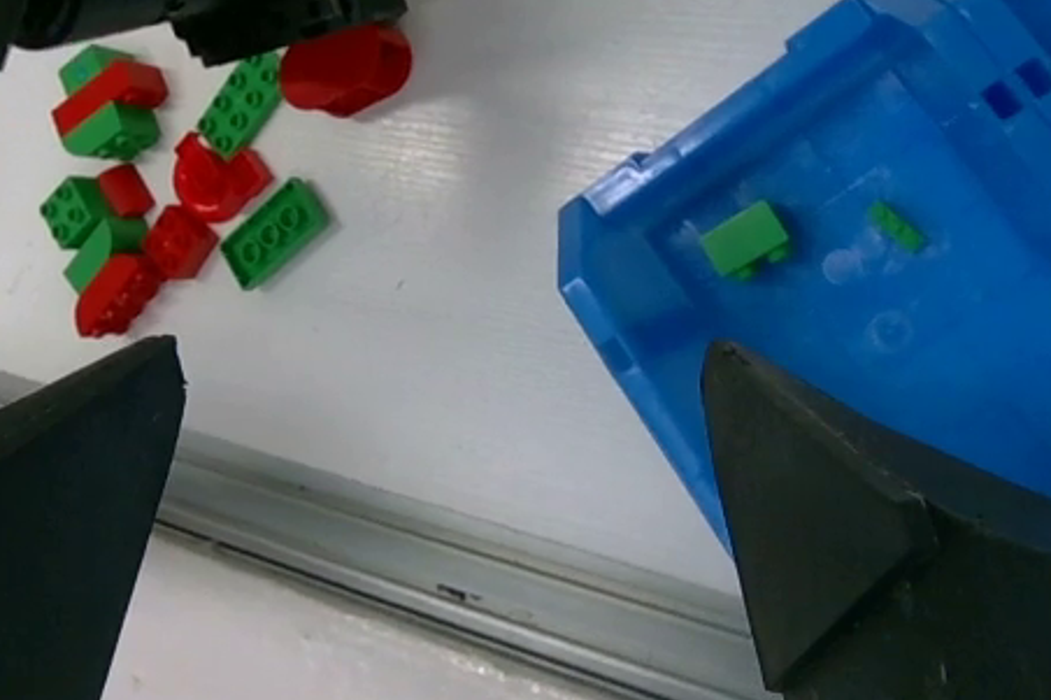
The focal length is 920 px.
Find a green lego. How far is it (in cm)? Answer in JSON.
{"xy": [291, 219], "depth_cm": 49.7}
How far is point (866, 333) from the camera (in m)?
0.376
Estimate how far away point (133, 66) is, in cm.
52.9
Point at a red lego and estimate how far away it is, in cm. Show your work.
Position in the image: (342, 73)
Opposite edges: (282, 92), (409, 55)
Apparent size = sqrt((409 - 282)^2 + (92 - 55)^2) = 132 px
True size ≈ 6.6 cm
Distance = focal length * true size / apparent size = 920 * 6.6 / 132 = 46.0 cm
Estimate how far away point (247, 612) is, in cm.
51.1
